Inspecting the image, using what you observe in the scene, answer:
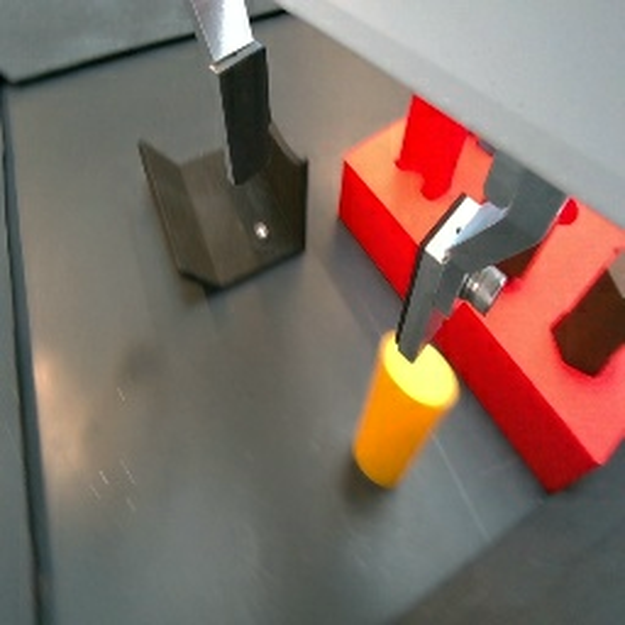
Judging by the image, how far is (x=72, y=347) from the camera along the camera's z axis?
0.930 ft

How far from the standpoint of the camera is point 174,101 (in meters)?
0.411

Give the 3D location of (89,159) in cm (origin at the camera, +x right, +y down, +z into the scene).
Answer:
(-21.2, -11.2, 37.0)

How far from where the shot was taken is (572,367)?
0.759 feet

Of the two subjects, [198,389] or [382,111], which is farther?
[382,111]

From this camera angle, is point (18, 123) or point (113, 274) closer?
point (113, 274)

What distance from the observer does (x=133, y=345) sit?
0.286 metres

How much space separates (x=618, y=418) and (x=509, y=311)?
0.073 meters

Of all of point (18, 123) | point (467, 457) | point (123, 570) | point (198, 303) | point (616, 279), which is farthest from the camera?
point (18, 123)

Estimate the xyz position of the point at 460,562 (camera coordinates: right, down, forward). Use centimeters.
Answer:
(9.4, 11.4, 22.9)

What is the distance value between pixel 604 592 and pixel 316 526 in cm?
14.8

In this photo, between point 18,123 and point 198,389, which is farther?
point 18,123

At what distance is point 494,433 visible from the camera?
0.867ft

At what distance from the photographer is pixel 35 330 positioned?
11.37 inches

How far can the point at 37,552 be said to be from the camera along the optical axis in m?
0.226

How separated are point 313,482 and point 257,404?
2.22 inches

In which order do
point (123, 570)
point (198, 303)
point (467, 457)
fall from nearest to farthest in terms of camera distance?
point (123, 570), point (467, 457), point (198, 303)

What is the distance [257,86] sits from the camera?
0.135 m

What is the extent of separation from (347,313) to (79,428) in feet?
0.663

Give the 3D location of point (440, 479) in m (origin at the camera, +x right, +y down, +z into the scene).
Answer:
(0.089, 0.083, 0.250)

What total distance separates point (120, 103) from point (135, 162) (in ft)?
0.255

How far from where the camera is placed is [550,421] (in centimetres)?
22.4

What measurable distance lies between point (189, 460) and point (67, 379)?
10.5 centimetres
